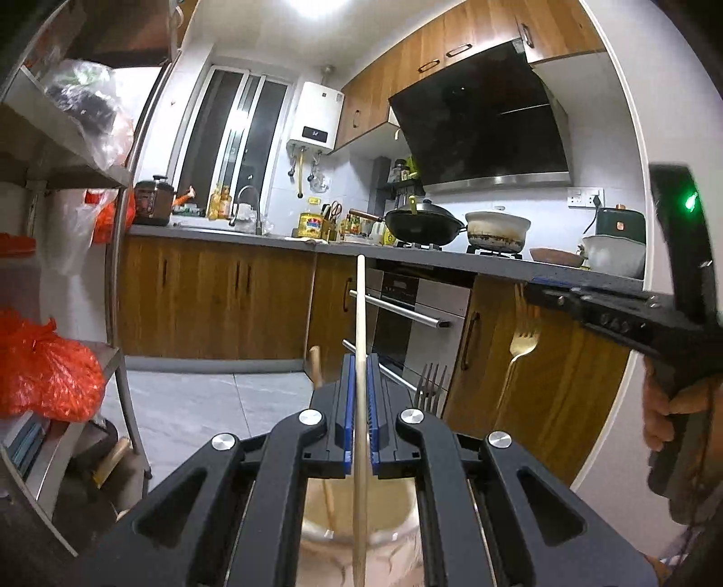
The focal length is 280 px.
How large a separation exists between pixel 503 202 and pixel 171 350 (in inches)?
73.41

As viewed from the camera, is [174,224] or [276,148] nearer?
[174,224]

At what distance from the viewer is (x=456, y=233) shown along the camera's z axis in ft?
3.821

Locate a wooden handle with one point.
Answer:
(316, 361)

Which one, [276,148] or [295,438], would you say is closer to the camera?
[295,438]

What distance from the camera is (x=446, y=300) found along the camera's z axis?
73.7 cm

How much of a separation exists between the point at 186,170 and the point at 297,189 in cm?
89.5

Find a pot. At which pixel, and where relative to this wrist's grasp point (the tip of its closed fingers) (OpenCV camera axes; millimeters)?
(497, 228), offset (458, -259, 687)

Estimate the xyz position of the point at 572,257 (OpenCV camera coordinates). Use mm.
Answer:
(543, -98, 548)

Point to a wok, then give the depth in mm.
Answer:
(422,221), 1113 mm

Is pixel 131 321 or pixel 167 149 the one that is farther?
pixel 167 149

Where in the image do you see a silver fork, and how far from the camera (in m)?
[431,384], 0.763 m

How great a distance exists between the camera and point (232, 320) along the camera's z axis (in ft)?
4.577

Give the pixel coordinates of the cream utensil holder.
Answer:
(356,510)

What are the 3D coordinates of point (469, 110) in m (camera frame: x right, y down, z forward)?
(0.506, -0.841, 0.982)

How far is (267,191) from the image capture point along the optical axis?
193.8 centimetres

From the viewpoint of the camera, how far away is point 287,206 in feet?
6.434

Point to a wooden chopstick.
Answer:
(360, 316)

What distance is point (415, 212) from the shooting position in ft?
3.546

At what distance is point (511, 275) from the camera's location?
0.539 meters

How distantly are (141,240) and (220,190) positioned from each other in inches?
33.97

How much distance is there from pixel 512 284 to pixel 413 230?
66.2 cm

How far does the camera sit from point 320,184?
2030 mm
